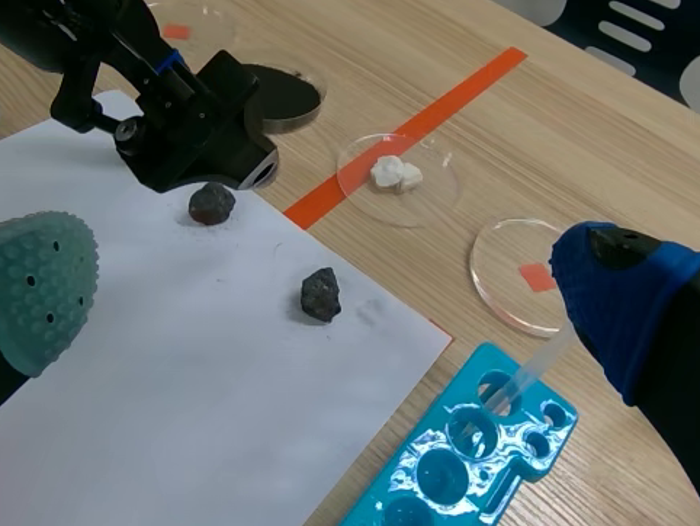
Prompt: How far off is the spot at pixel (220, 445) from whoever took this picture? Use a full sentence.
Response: Seen from the camera, the spot at pixel (220, 445) lies at a depth of 27.9 centimeters.

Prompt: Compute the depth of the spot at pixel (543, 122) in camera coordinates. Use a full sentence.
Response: The range from the camera to the spot at pixel (543, 122) is 47.2 centimeters.

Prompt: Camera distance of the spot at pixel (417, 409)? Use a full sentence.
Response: The camera is separated from the spot at pixel (417, 409) by 30.5 centimeters.

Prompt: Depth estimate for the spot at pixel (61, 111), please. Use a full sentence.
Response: Relative to the camera, the spot at pixel (61, 111) sits at a depth of 23.3 centimeters.

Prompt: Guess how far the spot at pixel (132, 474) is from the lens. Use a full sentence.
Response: Along the camera's viewing axis, the spot at pixel (132, 474) is 26.7 centimeters out.

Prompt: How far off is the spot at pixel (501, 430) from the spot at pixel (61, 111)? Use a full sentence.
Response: The Euclidean distance from the spot at pixel (61, 111) to the spot at pixel (501, 430) measures 22.0 centimeters.

